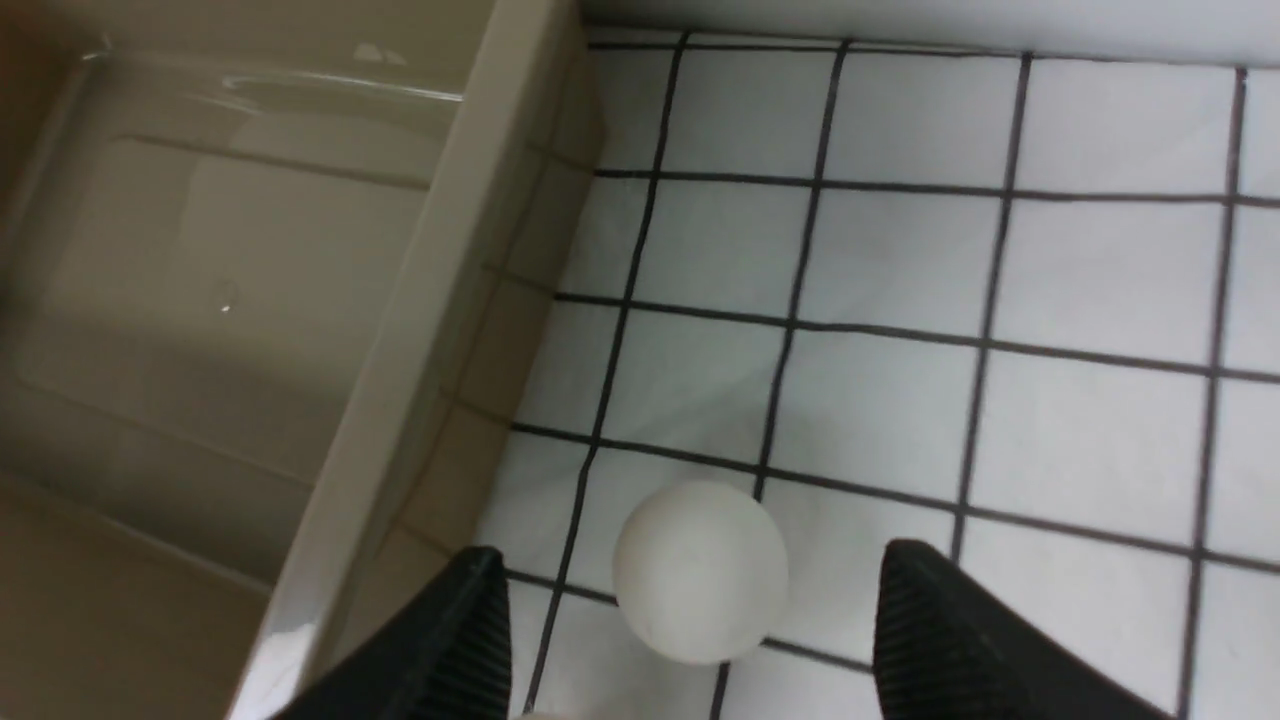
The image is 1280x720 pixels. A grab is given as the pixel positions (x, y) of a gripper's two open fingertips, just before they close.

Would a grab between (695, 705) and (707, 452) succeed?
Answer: Yes

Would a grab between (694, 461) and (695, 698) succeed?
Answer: Yes

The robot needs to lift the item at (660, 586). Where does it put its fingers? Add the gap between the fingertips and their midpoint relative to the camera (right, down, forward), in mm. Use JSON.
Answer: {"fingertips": [[685, 708], [731, 446]], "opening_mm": 62, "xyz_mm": [12, 47, 217]}

